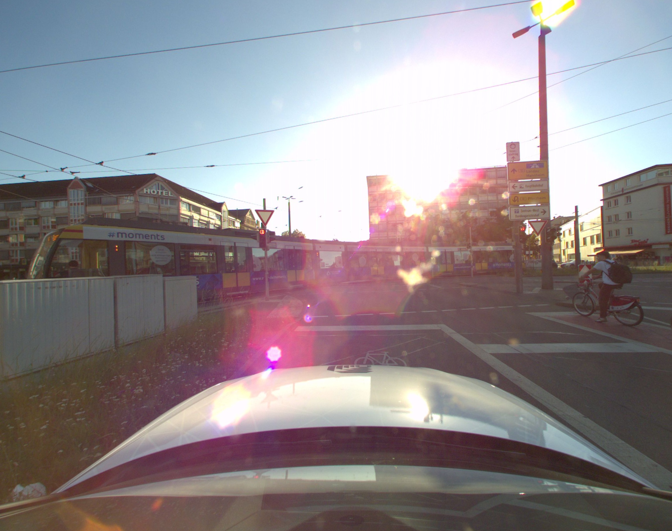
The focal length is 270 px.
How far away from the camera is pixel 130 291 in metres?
4.51

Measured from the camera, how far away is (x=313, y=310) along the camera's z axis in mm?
9238

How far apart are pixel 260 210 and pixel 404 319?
7876 millimetres

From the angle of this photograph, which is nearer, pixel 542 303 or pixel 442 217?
pixel 542 303

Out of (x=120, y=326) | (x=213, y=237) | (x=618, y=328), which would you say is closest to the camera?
(x=120, y=326)

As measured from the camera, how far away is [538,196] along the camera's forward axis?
1230cm

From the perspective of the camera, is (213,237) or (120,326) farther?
(213,237)

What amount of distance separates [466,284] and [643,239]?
52.1 metres

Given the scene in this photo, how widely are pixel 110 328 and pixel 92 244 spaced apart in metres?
8.71

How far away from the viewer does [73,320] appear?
376 cm

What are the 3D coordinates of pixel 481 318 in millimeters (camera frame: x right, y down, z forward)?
(3953, 1415, 7182)

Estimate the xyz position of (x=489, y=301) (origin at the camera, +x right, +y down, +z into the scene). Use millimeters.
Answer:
(5847, 1354, 10021)

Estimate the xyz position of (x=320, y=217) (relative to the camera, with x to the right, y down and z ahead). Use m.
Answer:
(-1.10, -3.67, 20.77)

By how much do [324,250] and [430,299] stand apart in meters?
9.53

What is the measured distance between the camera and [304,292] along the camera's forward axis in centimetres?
1550

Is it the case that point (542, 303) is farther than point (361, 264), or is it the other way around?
point (361, 264)

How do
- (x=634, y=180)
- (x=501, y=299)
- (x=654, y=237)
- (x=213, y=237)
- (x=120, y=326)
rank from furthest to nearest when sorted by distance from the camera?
(x=634, y=180)
(x=654, y=237)
(x=213, y=237)
(x=501, y=299)
(x=120, y=326)

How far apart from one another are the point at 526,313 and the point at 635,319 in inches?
85.7

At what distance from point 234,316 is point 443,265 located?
24006mm

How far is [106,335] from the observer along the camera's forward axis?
410cm

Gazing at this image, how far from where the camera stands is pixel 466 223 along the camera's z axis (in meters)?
46.4

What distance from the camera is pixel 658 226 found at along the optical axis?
1619 inches

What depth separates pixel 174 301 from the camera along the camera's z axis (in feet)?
17.6
